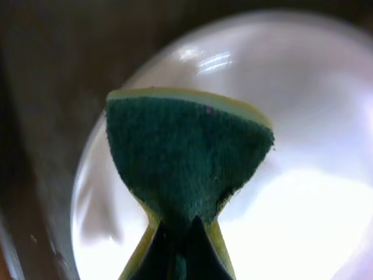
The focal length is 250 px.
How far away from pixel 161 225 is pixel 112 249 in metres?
0.073

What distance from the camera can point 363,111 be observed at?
0.154 metres

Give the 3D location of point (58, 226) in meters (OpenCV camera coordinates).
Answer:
(-0.071, 0.048, 0.138)

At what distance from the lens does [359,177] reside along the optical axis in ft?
0.517

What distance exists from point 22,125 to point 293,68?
0.488 ft

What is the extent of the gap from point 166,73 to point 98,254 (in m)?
0.106

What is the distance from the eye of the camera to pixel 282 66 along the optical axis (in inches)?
5.50

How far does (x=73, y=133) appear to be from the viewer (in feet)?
0.431

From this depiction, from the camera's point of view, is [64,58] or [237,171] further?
[64,58]

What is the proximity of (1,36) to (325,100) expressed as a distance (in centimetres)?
17.4

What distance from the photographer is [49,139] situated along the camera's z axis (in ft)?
0.427

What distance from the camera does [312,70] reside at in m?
0.144

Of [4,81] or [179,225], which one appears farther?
[4,81]

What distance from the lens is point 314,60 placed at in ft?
0.470

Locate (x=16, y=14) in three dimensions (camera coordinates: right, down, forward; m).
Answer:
(-0.081, -0.060, 0.119)

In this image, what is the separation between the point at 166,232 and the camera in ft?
0.276

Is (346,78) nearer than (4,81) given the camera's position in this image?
No
